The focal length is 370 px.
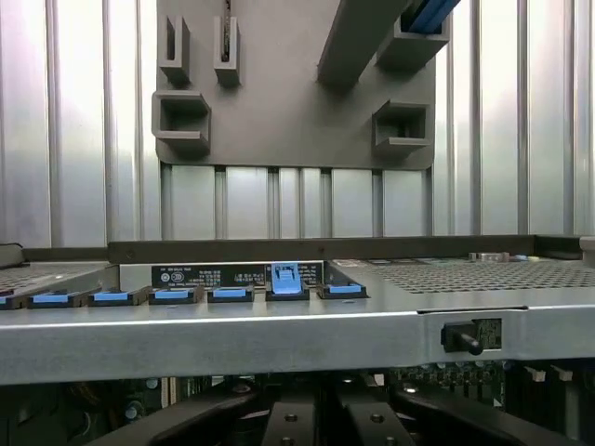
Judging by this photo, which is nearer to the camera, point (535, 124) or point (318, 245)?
point (318, 245)

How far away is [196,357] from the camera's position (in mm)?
106

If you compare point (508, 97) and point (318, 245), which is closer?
point (318, 245)

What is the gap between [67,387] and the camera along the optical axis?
7.25 inches

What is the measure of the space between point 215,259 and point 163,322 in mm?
153

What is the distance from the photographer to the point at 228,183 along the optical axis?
0.274 m

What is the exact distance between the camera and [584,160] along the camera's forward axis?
0.294m

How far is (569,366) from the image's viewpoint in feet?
0.852

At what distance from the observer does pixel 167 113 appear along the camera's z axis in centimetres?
24.2

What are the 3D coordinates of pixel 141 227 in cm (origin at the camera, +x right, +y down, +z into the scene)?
(-11.4, 0.0, 26.9)

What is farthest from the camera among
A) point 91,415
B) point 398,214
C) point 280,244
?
point 398,214

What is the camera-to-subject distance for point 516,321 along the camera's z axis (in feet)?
0.372

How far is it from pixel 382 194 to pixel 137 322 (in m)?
0.217

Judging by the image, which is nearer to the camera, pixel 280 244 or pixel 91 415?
pixel 91 415

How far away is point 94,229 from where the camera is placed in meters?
0.267

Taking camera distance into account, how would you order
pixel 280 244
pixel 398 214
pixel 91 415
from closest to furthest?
pixel 91 415 → pixel 280 244 → pixel 398 214

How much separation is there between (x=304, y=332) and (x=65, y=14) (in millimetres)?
299

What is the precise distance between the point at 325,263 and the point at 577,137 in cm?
23.2

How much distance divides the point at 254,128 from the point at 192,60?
66mm

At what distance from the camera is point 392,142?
24.0 cm

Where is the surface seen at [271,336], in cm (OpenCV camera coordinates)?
(-0.8, 3.2, 10.7)

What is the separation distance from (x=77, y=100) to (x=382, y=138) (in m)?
0.226

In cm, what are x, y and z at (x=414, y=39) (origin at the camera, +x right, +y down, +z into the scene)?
(7.8, -12.5, 24.1)
